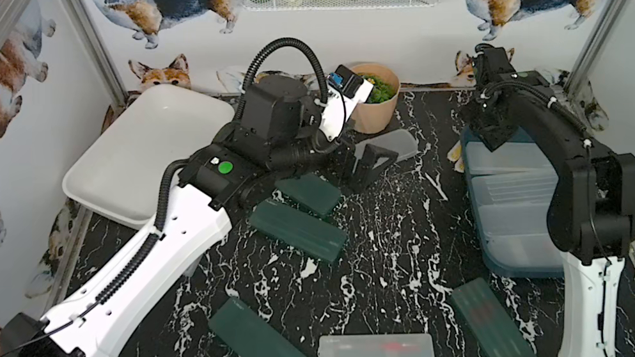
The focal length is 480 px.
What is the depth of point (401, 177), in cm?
107.7
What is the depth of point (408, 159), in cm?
110.9
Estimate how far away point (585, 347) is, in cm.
64.2
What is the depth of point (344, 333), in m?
0.856
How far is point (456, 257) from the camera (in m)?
0.951
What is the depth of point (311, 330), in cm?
86.1
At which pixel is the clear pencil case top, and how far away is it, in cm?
(401, 142), 113.6 cm
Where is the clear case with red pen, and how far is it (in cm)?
(398, 356), 82.4 cm
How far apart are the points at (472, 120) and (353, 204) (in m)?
0.304
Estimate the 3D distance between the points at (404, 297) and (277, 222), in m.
0.294
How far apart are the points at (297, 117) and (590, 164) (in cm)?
38.0
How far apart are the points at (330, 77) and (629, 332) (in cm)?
73.4
